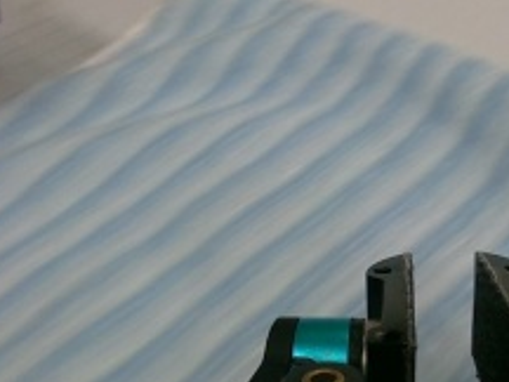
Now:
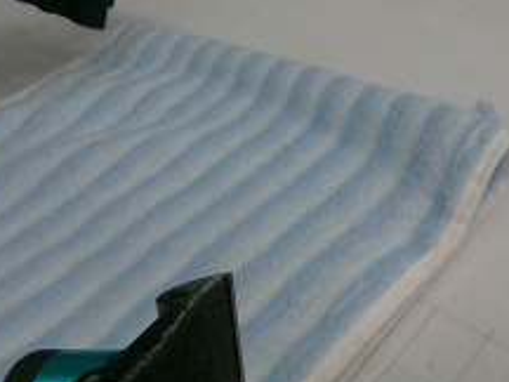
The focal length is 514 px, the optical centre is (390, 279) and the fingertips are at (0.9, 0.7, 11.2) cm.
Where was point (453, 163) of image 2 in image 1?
out of view
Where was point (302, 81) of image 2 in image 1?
[423, 58]
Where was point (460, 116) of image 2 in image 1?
out of view
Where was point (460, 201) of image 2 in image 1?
out of view
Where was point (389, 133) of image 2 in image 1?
out of view
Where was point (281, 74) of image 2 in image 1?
[397, 48]
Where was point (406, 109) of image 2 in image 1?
out of view
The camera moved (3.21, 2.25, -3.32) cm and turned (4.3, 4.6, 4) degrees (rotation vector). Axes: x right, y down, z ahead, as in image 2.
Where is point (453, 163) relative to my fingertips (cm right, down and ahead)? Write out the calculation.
Match in image 1: out of view, so can't triangulate
Depth ≈ 20.3 cm
Right of the camera = (x - centre x) * depth / focal length = (453 - 390) * 20.3 / 514 = 2.5 cm
Down from the camera = (y - centre y) * depth / focal length = (163 - 279) * 20.3 / 514 = -4.6 cm
From the fingertips = (right, down, depth) - fingertips = (2.5, -4.6, 20.3) - (0.9, 0.7, 11.2) = (1.6, -5.3, 9.1) cm
Would the fingertips close on that exact spot? no
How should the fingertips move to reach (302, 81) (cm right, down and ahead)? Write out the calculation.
Match in image 1: (423, 58)
Lens distortion: small
Corrected for the turn = (423, 58) rotated by (-4.3, -4.6, -4) degrees = (368, 102)
Shift in x = 368 - 302 = 66 px
Pixels from centre = 368 - 390 = -22 px
Depth = (focal length * move right - pixels from centre * move ahead) / shift = (514 * 3.21 - (-22) * (-3.32)) / 66 = (1649.94 - 73.04) / 66 = 1576.9 / 66 = 23.9 cm
Right of the camera = (x - centre x) * depth / focal length = (302 - 390) * 23.9 / 514 = -4.1 cm
Down from the camera = (y - centre y) * depth / focal length = (81 - 279) * 23.9 / 514 = -9.2 cm
From the fingertips = (right, down, depth) - fingertips = (-4.1, -9.2, 23.9) - (0.9, 0.7, 11.2) = (-5.0, -9.9, 12.7) cm
Would the fingertips close on that exact spot? no
